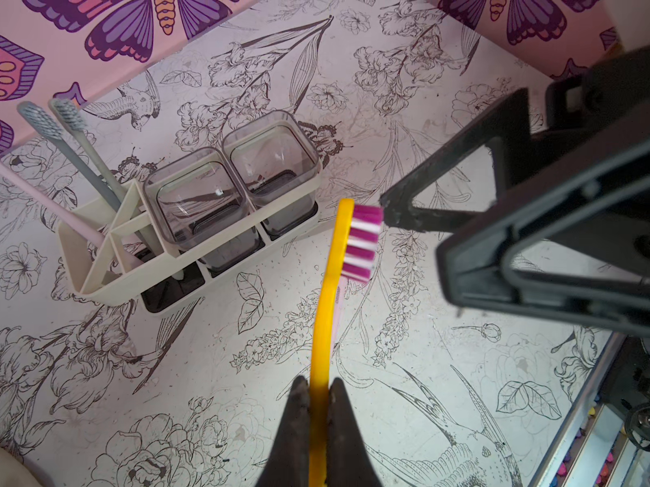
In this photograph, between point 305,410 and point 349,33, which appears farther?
point 349,33

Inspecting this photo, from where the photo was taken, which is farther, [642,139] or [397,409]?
[397,409]

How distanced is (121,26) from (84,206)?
1.143 ft

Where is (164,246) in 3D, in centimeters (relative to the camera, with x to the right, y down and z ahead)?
(-12.9, 0.2, 21.7)

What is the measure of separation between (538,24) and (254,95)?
1.578 feet

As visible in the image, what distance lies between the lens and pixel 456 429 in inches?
11.20

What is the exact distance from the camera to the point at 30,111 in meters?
0.160

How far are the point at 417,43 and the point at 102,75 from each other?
526 mm

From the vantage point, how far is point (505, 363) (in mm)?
307

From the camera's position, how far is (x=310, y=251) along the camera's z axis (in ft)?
1.119

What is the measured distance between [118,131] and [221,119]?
0.149 meters

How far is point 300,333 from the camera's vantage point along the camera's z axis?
1.014ft

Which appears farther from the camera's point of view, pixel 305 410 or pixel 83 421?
pixel 83 421

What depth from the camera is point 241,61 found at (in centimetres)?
44.5

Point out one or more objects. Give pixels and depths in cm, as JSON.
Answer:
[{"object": "toothbrush holder", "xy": [82, 261], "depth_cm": 22.0}, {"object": "desk", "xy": [449, 380], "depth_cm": 30.0}]

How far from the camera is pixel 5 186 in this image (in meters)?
0.356

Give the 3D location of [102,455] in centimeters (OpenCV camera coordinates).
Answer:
(-21.6, 19.4, 26.4)

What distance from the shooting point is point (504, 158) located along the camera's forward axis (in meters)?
0.130
